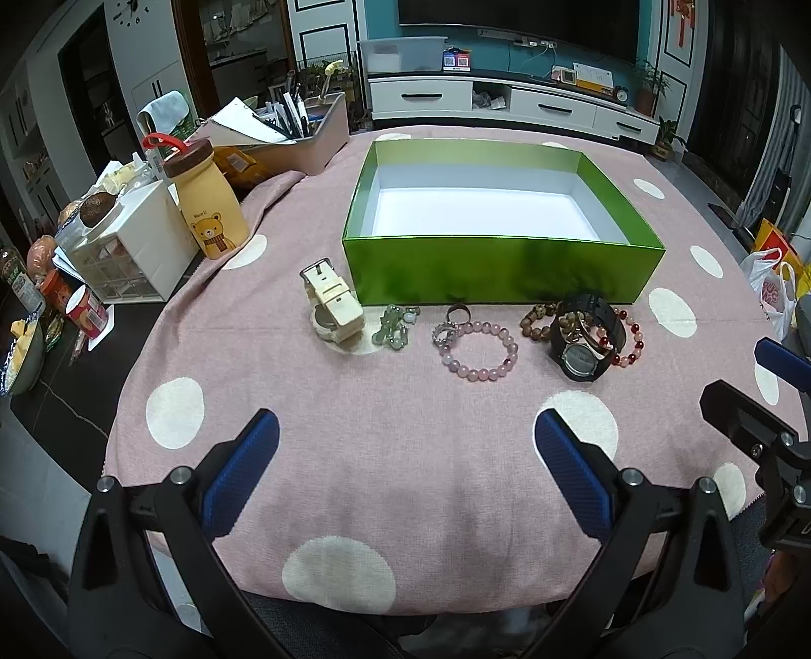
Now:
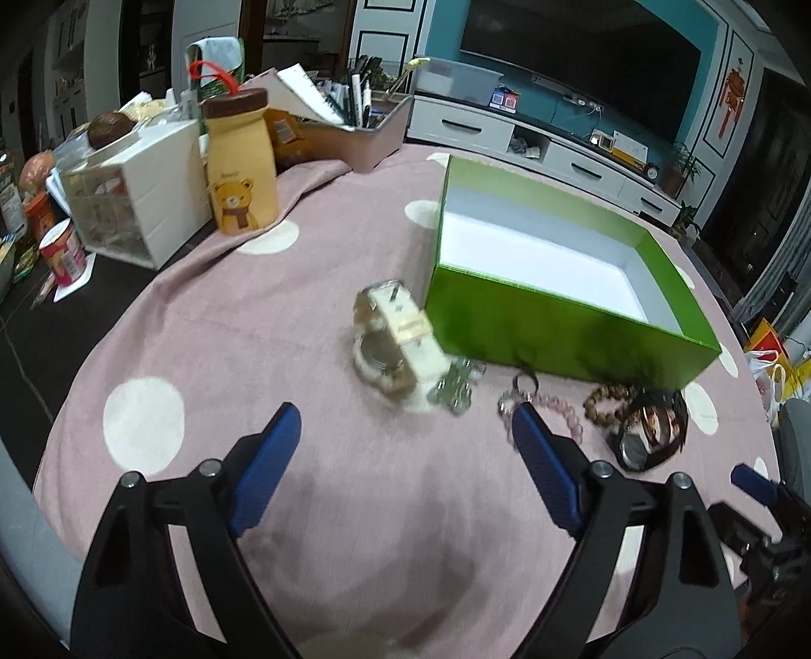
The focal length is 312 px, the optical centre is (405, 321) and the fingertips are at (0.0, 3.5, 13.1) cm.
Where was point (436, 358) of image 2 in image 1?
[353, 308]
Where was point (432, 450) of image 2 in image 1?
[378, 382]
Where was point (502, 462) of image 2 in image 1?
[439, 382]
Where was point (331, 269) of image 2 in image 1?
[294, 264]
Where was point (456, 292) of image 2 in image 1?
[383, 255]
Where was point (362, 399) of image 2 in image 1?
[323, 354]
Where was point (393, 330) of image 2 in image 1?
[320, 295]
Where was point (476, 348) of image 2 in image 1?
[412, 295]
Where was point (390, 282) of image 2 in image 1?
[317, 262]
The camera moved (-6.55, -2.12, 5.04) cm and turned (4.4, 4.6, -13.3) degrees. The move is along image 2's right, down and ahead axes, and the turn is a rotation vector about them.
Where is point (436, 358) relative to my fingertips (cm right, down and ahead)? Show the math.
In image 1: (353, 308)
Lens distortion: small
With the camera's turn undone = (353, 308) rotated by (-4.4, -4.6, 13.3) degrees = (329, 317)
Shift in x = 329 − 436 = -107 px
Pixels from centre = 329 − 405 = -76 px
Depth = (focal length × move right − pixels from centre × move ahead) / shift = (312 × (-6.55) − (-76) × 5.04) / (-107) = (-2043.6 − (-383.04)) / (-107) = -1660.56 / (-107) = 15.5 cm
Right of the camera = (x − centre x) × depth / focal length = (436 − 405) × 15.5 / 312 = 1.5 cm
Down from the camera = (y − centre y) × depth / focal length = (358 − 321) × 15.5 / 312 = 1.8 cm
From the fingertips = (right, down, depth) − fingertips = (1.5, 1.8, 15.5) − (0.0, 3.5, 13.1) = (1.5, -1.7, 2.4) cm
Would closing now pinch that exact spot? no
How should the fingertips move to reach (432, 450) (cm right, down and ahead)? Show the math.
In image 1: (378, 382)
Lens distortion: small
With the camera's turn undone = (378, 382) rotated by (-4.4, -4.6, 13.3) degrees = (335, 397)
Shift in x = 335 − 432 = -97 px
Pixels from centre = 335 − 405 = -70 px
Depth = (focal length × move right − pixels from centre × move ahead) / shift = (312 × (-6.55) − (-70) × 5.04) / (-97) = (-2043.6 − (-352.8)) / (-97) = -1690.8 / (-97) = 17.4 cm
Right of the camera ≈ 1.6 cm
Down from the camera ≈ 7.7 cm
From the fingertips = (right, down, depth) − fingertips = (1.6, 7.7, 17.4) − (0.0, 3.5, 13.1) = (1.6, 4.2, 4.3) cm
Would closing now pinch that exact spot? no
